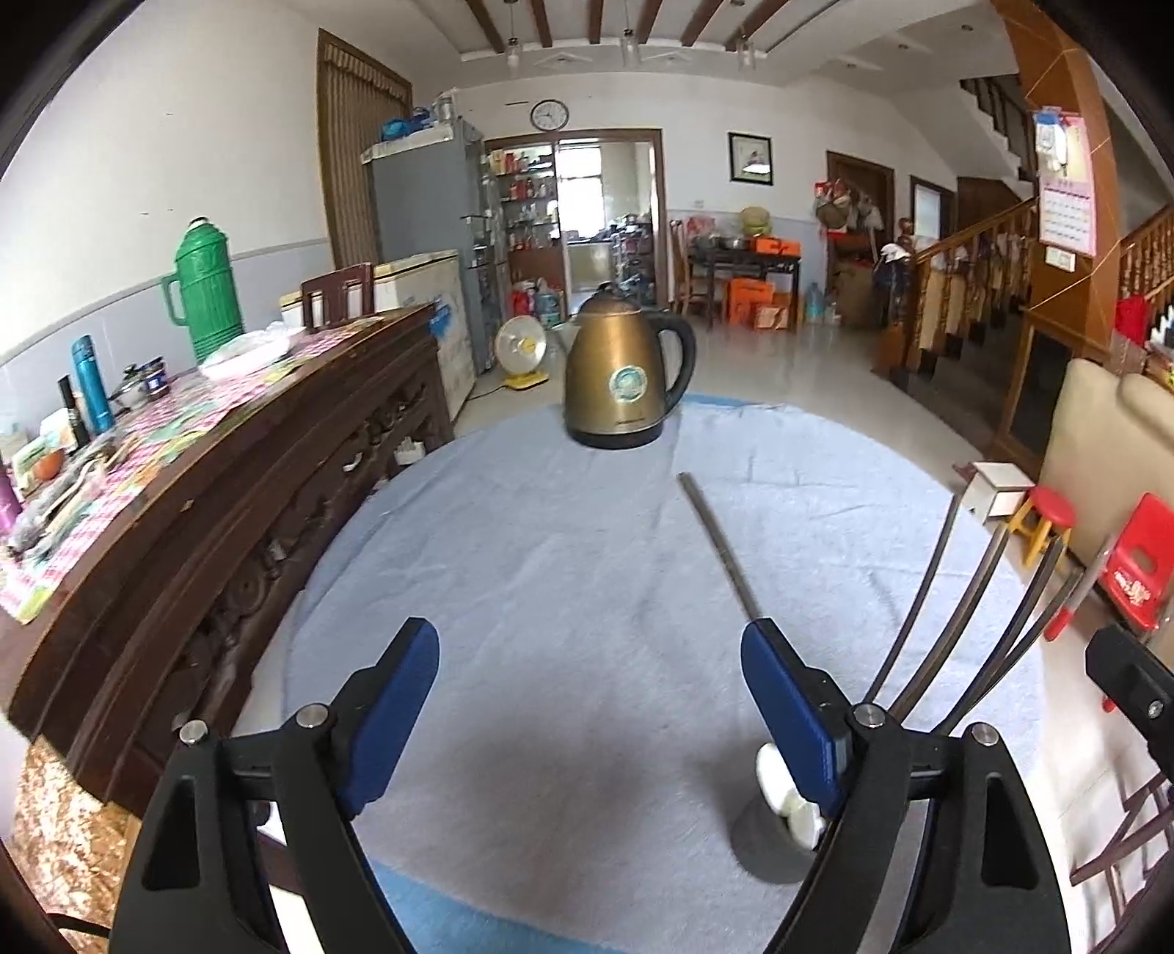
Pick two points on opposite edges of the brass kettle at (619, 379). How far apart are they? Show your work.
Real span ≈ 21.6 cm
Opposite edges: (591, 445), (648, 313)
Span in the image = √((648 - 591)² + (445 - 313)²) = 144 px
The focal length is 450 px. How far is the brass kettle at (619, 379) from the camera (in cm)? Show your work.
Distance = focal length · real span / span in the image = 450 · 21.6 / 144 = 67.5 cm
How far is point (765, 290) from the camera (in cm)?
370.3
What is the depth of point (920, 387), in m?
2.328
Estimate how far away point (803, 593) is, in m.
0.404
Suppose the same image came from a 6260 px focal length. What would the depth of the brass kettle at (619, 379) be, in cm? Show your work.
Distance = focal length · real span / span in the image = 6260 · 21.6 / 144 = 939.0 cm
